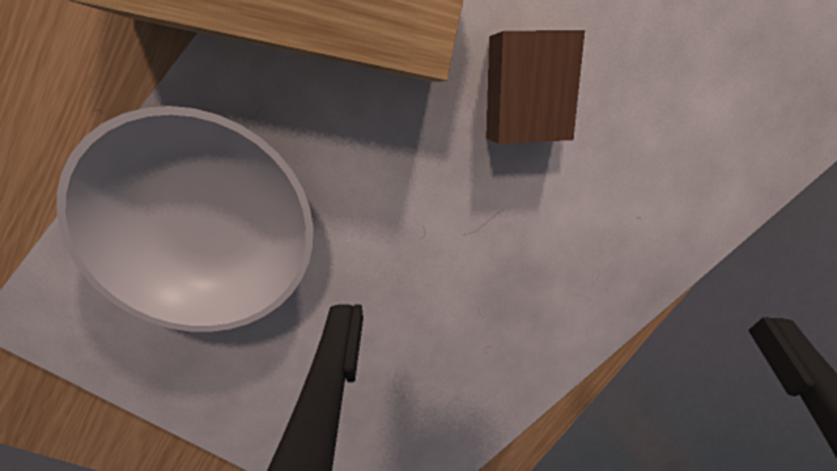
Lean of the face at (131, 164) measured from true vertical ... 48 degrees
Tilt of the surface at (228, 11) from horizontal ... 0 degrees
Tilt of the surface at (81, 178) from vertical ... 28 degrees
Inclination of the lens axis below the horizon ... 68 degrees
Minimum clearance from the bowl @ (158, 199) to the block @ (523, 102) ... 8.4 cm
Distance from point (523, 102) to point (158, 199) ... 16.1 cm
